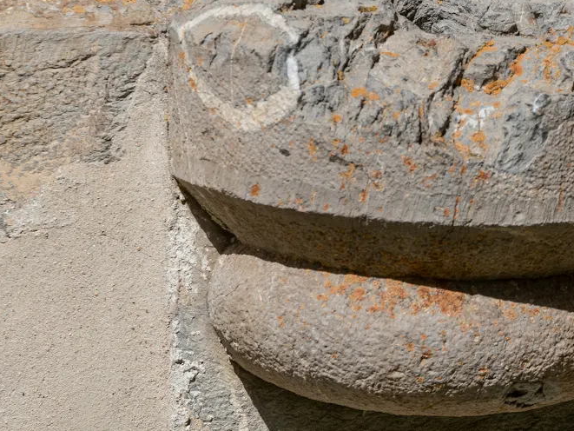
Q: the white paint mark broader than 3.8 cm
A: Yes
